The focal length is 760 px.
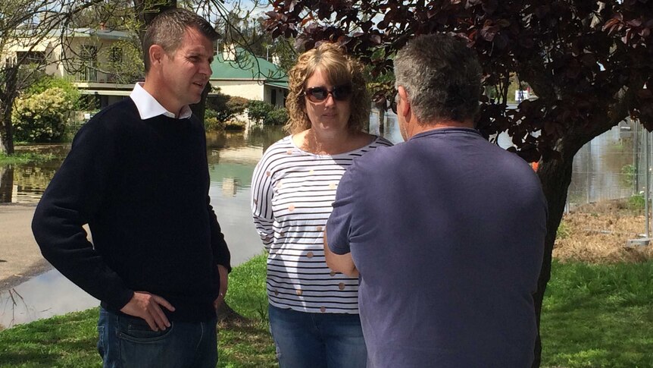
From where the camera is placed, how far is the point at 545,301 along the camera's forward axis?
26.4 feet

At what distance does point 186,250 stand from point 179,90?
557 mm

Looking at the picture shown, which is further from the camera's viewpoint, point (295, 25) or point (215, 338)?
point (295, 25)

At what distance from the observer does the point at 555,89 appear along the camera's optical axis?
344 centimetres

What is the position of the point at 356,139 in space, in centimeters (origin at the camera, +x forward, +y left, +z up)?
(309, -12, 18)

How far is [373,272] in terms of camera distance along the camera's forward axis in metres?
2.03

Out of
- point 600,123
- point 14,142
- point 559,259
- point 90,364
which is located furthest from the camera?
point 14,142

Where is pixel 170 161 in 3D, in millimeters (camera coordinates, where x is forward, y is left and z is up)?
(2615, 537, 75)

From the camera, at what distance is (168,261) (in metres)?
2.58

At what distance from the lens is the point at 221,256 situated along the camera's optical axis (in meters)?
3.03

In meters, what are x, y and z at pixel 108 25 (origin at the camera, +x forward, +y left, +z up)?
(7.55, 2.16, 1.57)

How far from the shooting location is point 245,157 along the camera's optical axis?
86.9ft

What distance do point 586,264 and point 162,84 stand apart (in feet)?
25.9

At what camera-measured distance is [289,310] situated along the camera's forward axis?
9.76ft

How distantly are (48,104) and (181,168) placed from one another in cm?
3258

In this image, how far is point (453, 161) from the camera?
6.57 ft

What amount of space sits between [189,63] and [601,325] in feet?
18.9

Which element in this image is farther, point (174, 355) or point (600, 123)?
point (600, 123)

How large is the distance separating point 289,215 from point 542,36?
1.29m

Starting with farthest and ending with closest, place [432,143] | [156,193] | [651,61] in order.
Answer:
[651,61]
[156,193]
[432,143]

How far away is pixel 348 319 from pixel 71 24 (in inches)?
225

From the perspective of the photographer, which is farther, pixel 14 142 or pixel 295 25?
pixel 14 142

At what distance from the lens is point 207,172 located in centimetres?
283
